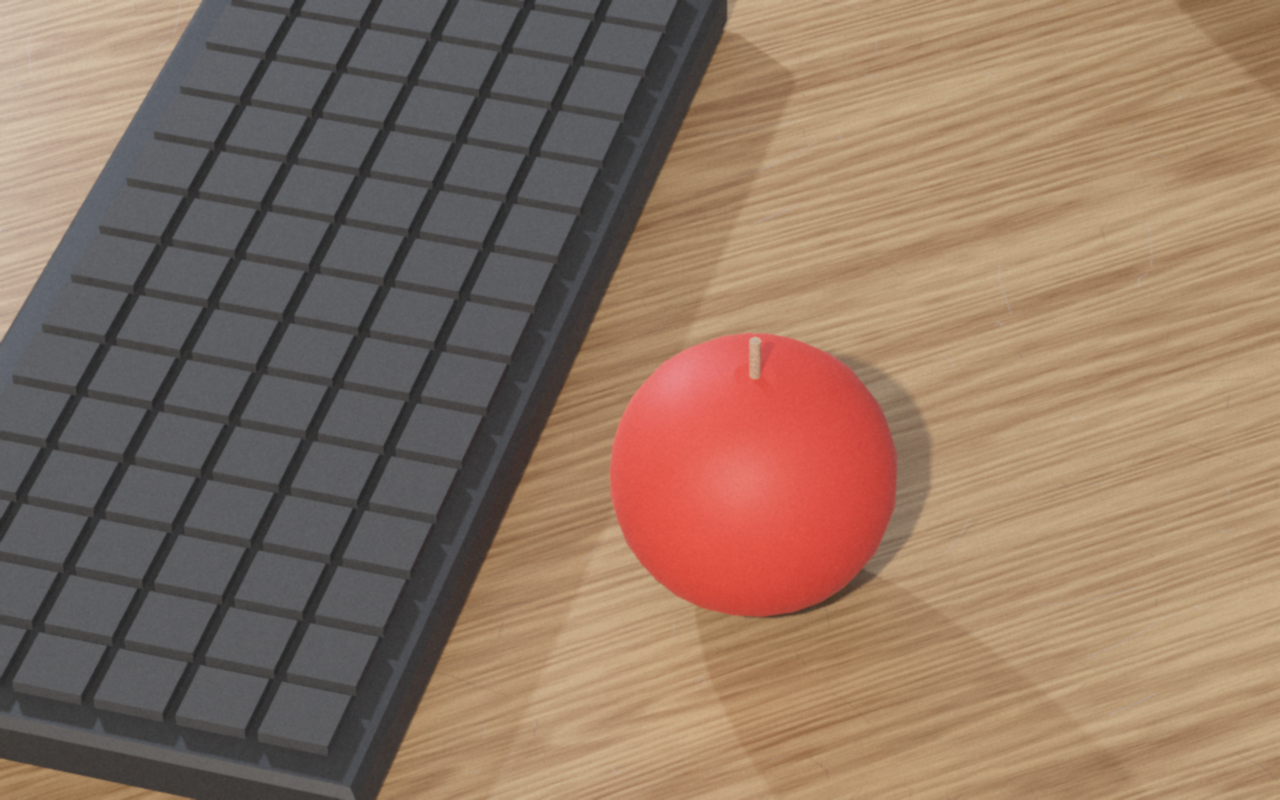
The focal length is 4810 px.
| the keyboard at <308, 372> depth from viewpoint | 113 centimetres |
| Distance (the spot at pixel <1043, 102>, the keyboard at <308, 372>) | 22 centimetres |
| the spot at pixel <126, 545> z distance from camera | 109 centimetres |
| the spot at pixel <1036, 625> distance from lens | 109 centimetres |
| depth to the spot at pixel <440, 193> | 118 centimetres |
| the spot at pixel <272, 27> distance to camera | 123 centimetres |
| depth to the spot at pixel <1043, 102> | 123 centimetres |
